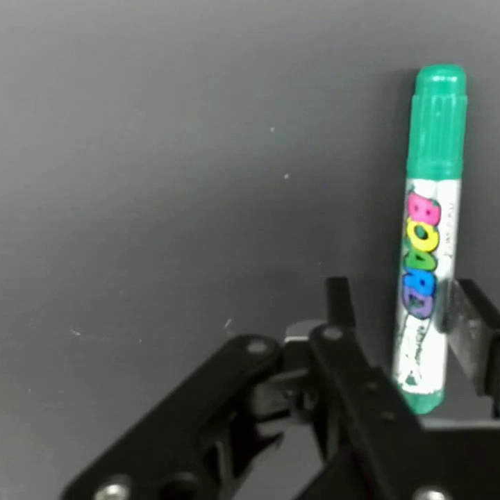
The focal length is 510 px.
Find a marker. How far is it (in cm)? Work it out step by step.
Pixel: (439, 94)
Endpoints: (403, 237), (456, 241)
Size in the image = √((456 - 403)² + (241 - 237)²) = 53 px
Physical size ≈ 1.7 cm
Distance = focal length · physical size / size in the image = 510 · 1.7 / 53 = 16.4 cm
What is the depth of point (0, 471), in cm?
22.2
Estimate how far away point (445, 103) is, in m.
0.15
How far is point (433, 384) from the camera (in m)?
0.18
